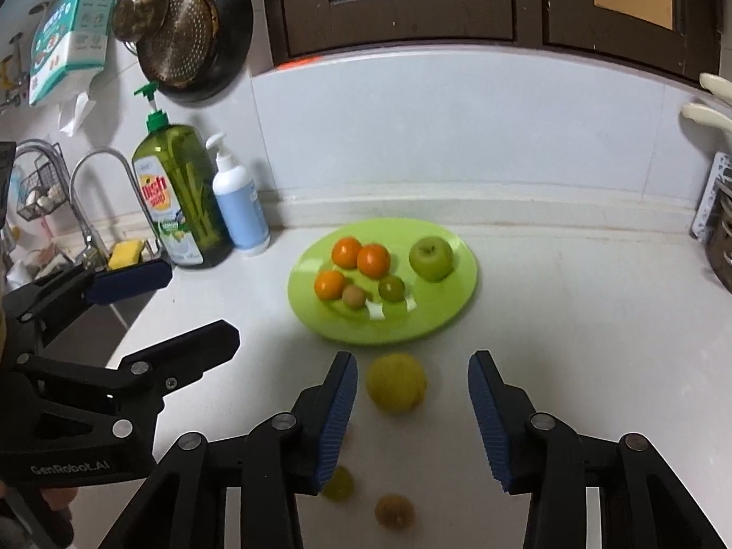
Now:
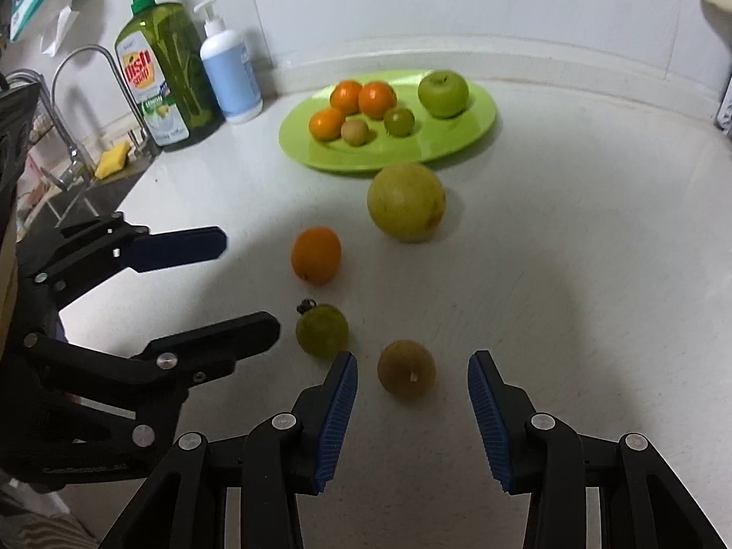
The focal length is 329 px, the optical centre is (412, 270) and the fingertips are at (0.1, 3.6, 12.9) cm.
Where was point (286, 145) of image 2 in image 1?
[294, 302]
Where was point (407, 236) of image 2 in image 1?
[396, 412]
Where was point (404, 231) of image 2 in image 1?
[394, 412]
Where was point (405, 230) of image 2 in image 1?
[395, 411]
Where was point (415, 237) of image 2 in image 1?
[402, 413]
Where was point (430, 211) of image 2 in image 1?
[414, 399]
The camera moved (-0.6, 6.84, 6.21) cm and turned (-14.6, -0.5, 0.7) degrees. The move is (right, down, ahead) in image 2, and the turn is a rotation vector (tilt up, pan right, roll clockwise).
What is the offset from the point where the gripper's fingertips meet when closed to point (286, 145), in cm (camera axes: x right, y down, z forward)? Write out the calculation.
In image 1: (294, 302)
Lens distortion: too large to triangulate
Depth by eye ≈ 27.9 cm
Right of the camera ≈ -12.0 cm
Down from the camera ≈ -11.9 cm
Offset = (right, down, depth) - fingertips = (-12.0, -11.9, 27.9) - (0.1, 3.6, 12.9) = (-12.1, -15.5, 15.0) cm
Would closing now pinch that exact spot? no
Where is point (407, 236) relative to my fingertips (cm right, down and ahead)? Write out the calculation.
In image 1: (396, 412)
Lens distortion: too large to triangulate
Depth by eye ≈ 19.9 cm
Right of the camera = (x - centre x) * depth / focal length = (407 - 412) * 19.9 / 329 = -0.3 cm
Down from the camera = (y - centre y) * depth / focal length = (236 - 270) * 19.9 / 329 = -2.1 cm
Offset = (right, down, depth) - fingertips = (-0.3, -2.1, 19.9) - (0.1, 3.6, 12.9) = (-0.4, -5.7, 7.0) cm
Would closing now pinch that exact spot? no
